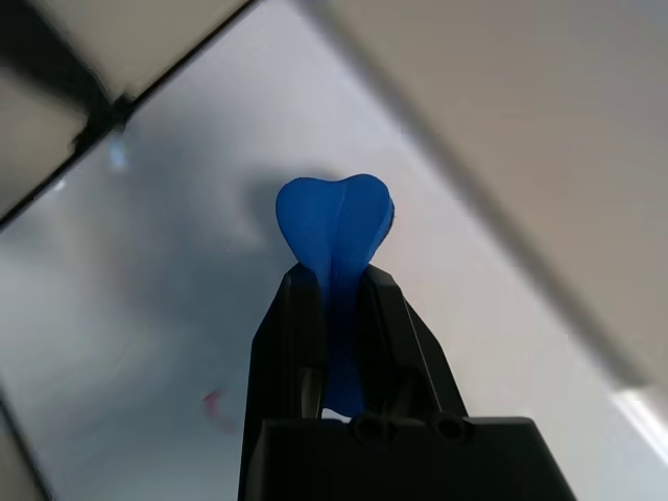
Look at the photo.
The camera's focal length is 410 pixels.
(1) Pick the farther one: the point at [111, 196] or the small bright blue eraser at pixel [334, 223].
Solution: point at [111, 196]
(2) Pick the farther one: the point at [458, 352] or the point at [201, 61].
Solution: point at [201, 61]
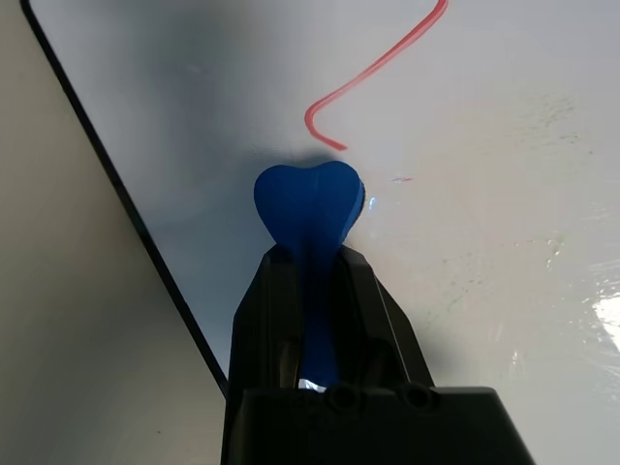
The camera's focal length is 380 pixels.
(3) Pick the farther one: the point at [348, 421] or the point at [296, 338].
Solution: point at [296, 338]
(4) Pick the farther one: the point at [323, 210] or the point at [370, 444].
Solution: point at [323, 210]
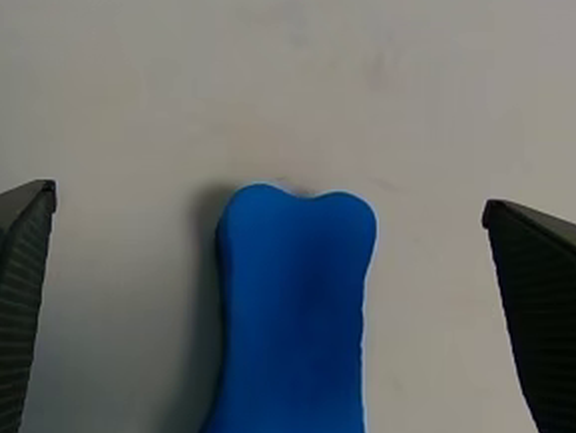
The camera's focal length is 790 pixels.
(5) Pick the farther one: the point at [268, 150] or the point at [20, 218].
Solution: point at [268, 150]
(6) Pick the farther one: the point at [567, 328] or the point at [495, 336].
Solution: point at [495, 336]
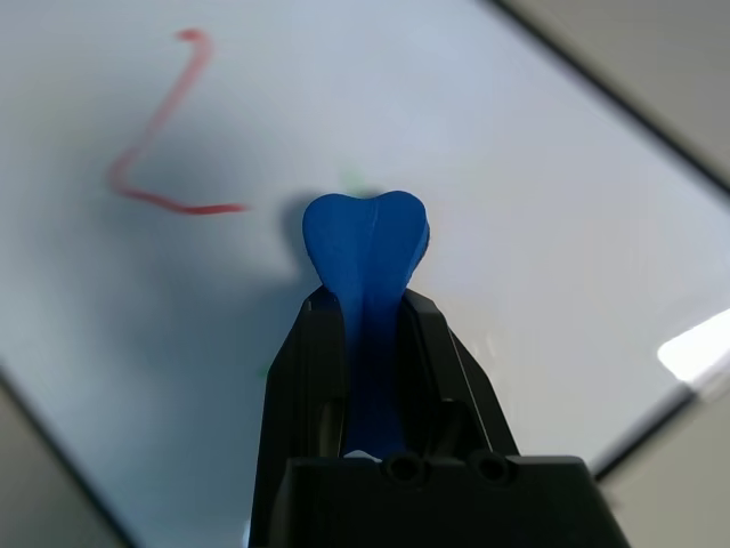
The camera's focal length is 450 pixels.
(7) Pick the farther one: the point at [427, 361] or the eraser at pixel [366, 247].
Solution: eraser at pixel [366, 247]
